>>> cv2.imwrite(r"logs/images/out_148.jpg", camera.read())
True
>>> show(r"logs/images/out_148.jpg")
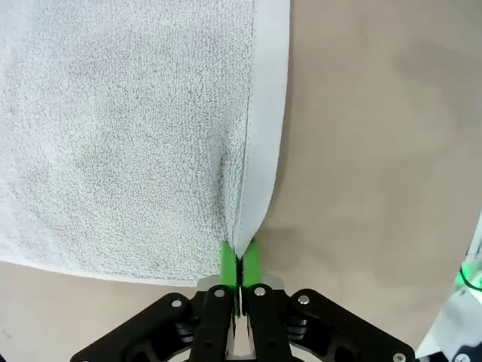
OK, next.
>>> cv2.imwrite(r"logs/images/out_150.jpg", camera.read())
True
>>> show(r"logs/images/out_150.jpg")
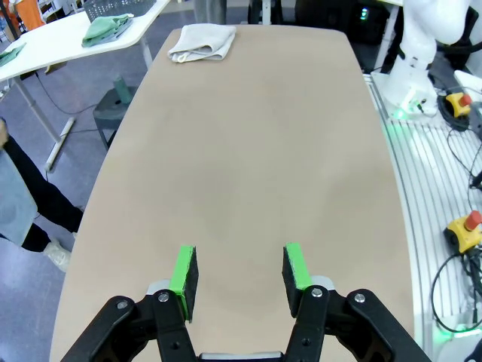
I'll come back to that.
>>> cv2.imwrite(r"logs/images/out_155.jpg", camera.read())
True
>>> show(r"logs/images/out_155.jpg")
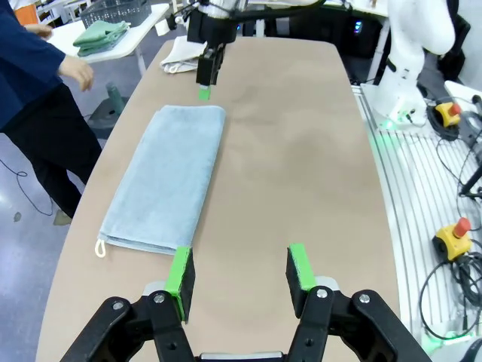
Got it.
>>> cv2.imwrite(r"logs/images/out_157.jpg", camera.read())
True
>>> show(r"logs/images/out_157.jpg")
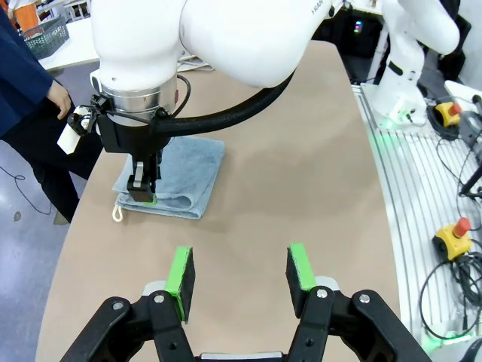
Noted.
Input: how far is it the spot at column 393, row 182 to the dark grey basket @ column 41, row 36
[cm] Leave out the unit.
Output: 152.5
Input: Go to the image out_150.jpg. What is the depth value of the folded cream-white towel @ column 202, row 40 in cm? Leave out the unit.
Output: 72.0
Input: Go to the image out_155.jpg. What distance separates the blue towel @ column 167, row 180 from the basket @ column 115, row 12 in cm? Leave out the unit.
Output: 94.7
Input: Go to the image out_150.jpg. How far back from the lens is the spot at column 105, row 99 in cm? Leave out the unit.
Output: 138.2
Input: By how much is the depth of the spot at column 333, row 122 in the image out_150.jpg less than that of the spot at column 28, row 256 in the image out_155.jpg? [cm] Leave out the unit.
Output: 76.8
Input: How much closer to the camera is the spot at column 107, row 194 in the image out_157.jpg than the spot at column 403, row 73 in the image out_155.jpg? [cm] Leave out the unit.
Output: 16.1
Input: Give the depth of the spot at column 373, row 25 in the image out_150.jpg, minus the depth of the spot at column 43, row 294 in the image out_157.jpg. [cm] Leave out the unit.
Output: 69.6
